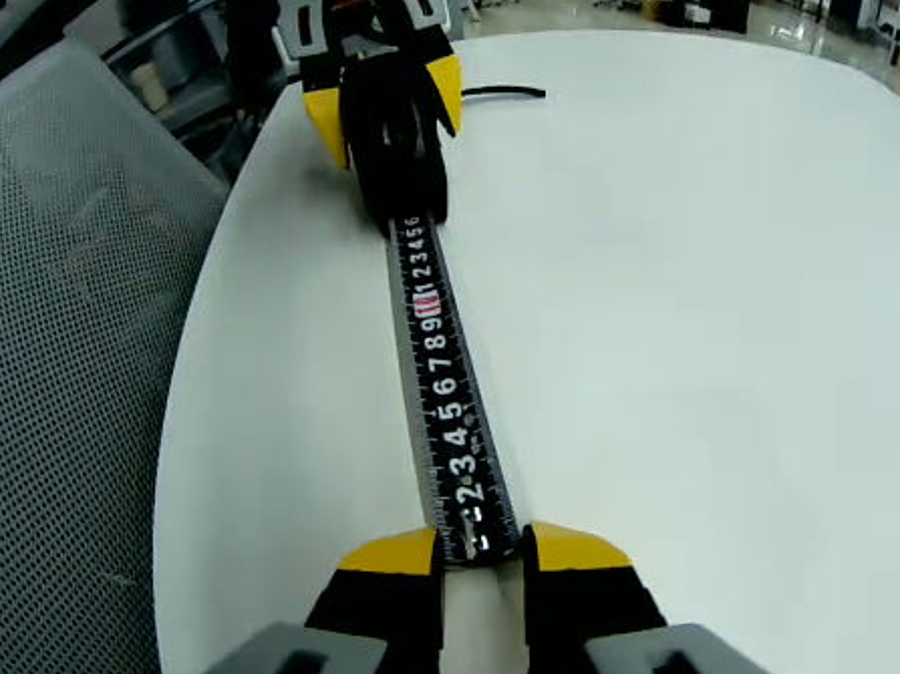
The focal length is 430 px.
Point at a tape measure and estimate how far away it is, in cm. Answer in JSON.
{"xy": [466, 485], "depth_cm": 12.0}
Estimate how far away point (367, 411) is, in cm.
15.8
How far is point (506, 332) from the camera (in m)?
0.176
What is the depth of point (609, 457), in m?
0.140
